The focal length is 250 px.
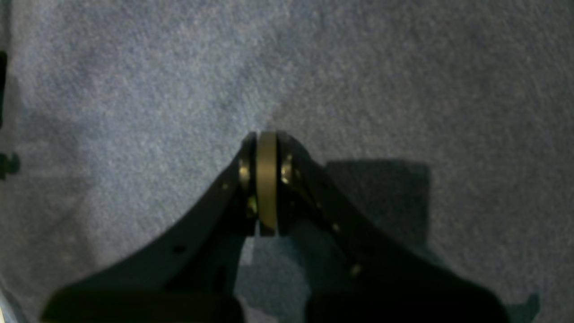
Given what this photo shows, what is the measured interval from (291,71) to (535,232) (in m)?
0.132

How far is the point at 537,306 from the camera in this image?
0.110 meters

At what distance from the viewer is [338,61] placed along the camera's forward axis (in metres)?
0.115

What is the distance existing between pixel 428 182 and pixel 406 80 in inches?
1.87

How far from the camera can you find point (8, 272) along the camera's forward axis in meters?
0.158

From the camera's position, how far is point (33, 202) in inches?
6.10

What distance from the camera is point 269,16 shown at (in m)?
0.118

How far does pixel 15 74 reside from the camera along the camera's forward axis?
0.160 m

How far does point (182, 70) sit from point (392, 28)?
0.348 ft

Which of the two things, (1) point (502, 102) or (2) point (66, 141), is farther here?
(2) point (66, 141)

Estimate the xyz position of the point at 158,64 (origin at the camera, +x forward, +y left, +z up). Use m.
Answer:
(0.135, 0.071, 0.054)

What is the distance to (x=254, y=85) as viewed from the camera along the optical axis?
0.409 ft

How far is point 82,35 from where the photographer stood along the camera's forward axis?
14.4 centimetres

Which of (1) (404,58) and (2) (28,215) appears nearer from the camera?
(1) (404,58)

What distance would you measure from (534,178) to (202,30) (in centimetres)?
16.9

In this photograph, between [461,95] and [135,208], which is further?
[135,208]

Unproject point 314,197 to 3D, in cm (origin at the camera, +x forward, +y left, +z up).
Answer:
(7.6, -0.8, -1.1)

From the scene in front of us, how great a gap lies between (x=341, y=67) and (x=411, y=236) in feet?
0.287

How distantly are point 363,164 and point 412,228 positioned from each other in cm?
3.9

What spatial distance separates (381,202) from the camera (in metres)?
0.119

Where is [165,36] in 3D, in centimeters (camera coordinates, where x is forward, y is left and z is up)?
(13.2, 6.6, 6.7)
